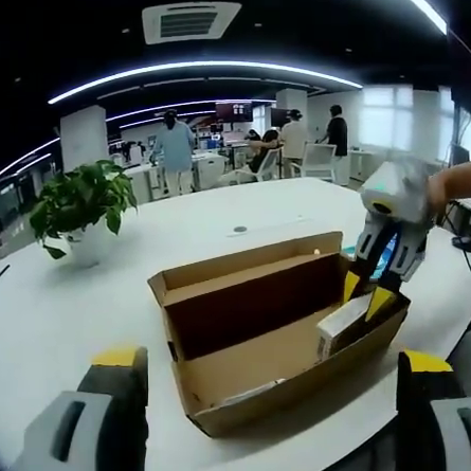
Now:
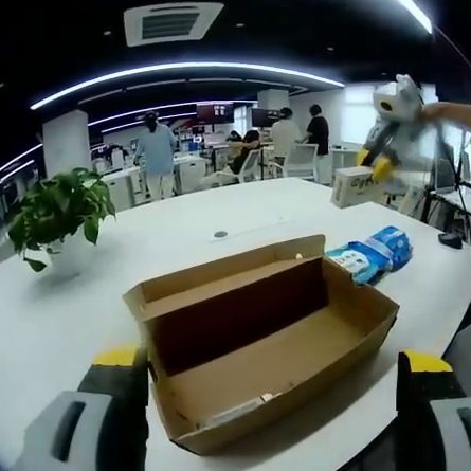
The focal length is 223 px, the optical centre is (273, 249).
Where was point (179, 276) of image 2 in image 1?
[199, 267]
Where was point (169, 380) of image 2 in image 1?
[187, 364]
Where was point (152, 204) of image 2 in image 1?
[172, 199]
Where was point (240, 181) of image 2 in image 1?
[259, 180]
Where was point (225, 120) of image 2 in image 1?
[244, 118]
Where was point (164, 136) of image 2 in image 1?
[182, 133]
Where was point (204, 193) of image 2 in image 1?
[223, 189]
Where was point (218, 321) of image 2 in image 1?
[237, 308]
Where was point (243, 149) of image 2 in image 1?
[262, 148]
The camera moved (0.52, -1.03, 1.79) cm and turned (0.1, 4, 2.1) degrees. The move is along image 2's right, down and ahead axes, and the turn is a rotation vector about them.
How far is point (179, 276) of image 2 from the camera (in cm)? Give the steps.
Match in image 1: (199, 267)
Lens distortion: too large to triangulate
Depth by eye ≈ 39.1 cm
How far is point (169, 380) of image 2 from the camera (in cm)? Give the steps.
Match in image 1: (187, 364)
Lens distortion: too large to triangulate
Depth by eye ≈ 24.1 cm
